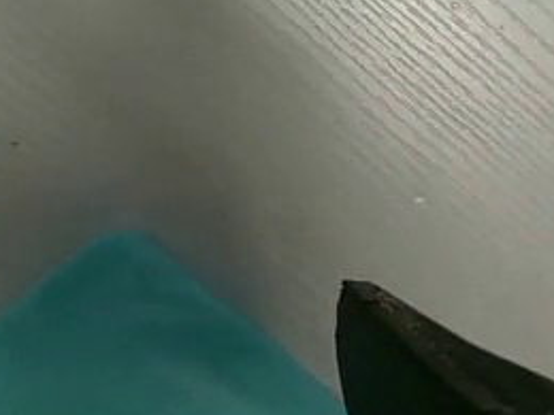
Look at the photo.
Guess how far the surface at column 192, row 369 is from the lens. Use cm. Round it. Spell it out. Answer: twenty-two centimetres
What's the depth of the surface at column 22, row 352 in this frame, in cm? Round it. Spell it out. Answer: twenty-two centimetres
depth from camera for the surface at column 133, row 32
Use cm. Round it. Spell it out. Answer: nineteen centimetres
